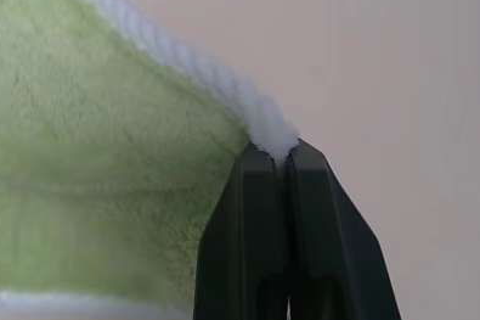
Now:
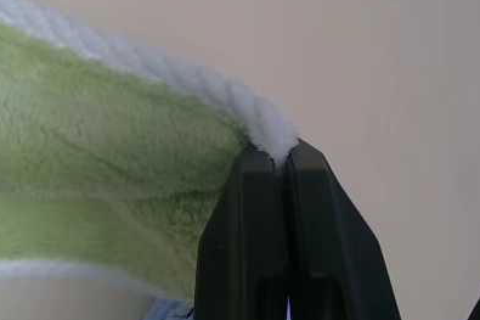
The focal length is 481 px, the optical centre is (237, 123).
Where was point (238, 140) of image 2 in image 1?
moved
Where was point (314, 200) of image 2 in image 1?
on the gripper
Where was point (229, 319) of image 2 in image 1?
on the gripper
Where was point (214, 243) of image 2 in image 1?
on the gripper
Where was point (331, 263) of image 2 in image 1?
on the gripper
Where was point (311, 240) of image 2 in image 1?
on the gripper
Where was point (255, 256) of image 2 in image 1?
on the gripper
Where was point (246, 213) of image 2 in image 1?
on the gripper
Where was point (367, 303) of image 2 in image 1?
on the gripper
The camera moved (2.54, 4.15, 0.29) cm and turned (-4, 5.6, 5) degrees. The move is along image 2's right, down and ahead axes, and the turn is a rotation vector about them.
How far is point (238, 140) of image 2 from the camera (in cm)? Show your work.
In image 1: it moved, so can't triangulate
Depth ~ 13.7 cm
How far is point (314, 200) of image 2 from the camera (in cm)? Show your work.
In image 1: it moves with the camera, so can't triangulate
Depth ~ 9.8 cm
